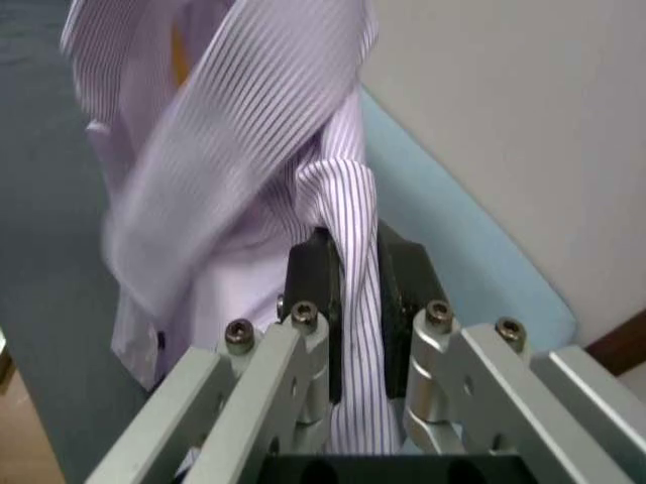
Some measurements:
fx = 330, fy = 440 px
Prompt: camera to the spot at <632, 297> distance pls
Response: 0.540 m

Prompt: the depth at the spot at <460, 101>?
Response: 0.640 m

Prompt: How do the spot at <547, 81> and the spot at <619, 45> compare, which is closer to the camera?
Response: The spot at <619, 45>

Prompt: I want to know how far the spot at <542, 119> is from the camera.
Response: 0.554 m

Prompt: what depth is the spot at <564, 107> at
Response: 0.528 m

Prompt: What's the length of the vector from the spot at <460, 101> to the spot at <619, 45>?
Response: 0.233 m

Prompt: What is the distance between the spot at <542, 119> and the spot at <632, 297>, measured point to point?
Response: 0.268 m

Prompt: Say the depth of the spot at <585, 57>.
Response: 0.492 m

